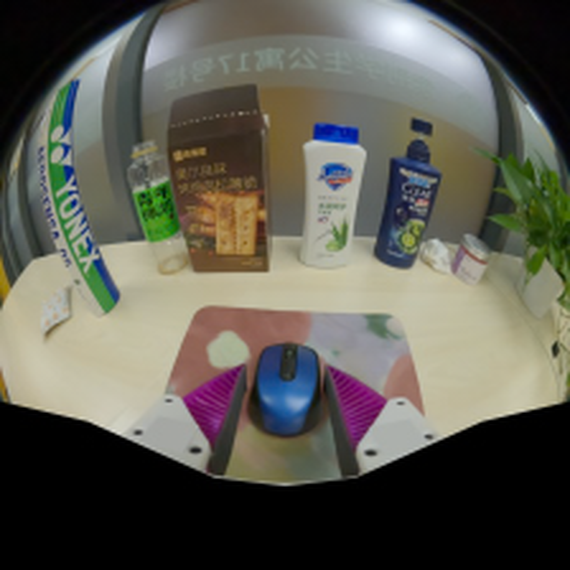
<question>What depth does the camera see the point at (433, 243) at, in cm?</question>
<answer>33.0 centimetres</answer>
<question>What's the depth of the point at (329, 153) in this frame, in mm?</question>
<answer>222 millimetres</answer>
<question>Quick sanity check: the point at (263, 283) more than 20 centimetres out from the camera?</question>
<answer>yes</answer>
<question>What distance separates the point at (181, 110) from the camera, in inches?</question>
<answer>6.8 inches</answer>
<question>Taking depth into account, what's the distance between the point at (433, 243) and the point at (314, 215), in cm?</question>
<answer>23.6 centimetres</answer>
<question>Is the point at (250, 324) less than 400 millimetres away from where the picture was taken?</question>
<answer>yes</answer>
